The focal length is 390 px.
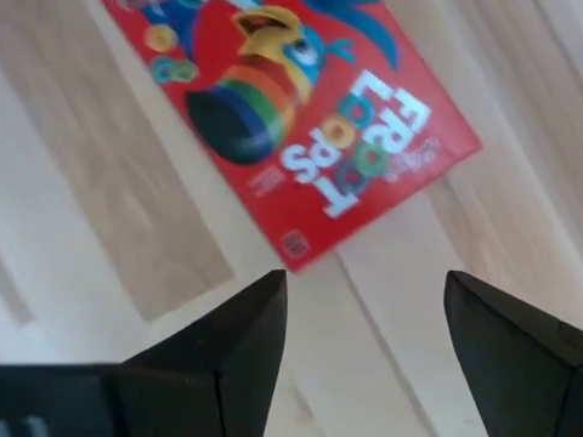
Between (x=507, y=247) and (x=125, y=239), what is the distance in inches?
6.47

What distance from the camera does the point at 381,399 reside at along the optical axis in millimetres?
165

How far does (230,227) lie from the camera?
0.173 meters

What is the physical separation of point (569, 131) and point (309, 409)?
0.161 metres

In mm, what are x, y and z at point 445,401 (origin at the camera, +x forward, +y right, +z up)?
(161, 66, -79)

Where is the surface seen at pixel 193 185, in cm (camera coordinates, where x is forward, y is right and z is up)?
(17.4, -4.2, 1.4)

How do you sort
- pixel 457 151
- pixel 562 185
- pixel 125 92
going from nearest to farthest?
pixel 457 151 → pixel 562 185 → pixel 125 92

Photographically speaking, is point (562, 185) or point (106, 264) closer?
point (562, 185)

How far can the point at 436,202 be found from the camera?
0.159 m

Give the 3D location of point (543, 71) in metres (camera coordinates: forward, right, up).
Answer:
(0.150, 0.103, 0.061)

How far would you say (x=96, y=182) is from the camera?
0.593 ft

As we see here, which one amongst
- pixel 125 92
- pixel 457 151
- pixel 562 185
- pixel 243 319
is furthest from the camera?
pixel 125 92

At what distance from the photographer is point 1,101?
18.5 cm

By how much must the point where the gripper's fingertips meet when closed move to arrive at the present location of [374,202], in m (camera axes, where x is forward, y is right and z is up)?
(0.017, 0.006, 0.025)

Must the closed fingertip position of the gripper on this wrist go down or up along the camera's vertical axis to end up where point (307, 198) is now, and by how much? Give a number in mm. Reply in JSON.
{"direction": "up", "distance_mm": 26}

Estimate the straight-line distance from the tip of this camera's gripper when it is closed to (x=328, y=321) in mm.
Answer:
65

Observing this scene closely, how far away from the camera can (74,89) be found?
180 mm

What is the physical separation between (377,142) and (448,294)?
0.052 meters

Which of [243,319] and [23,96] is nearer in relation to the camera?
[243,319]

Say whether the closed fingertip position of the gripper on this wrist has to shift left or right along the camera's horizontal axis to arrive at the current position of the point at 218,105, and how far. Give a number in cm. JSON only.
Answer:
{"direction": "left", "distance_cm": 4.4}

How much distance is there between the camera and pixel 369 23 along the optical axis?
12.2 centimetres

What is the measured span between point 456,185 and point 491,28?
0.066 m

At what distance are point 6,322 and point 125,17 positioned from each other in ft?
0.481

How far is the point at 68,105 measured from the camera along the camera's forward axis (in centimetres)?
18.1

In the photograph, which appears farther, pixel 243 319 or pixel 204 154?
pixel 204 154

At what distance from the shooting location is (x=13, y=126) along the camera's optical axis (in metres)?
0.185

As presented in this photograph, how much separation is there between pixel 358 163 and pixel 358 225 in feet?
0.065
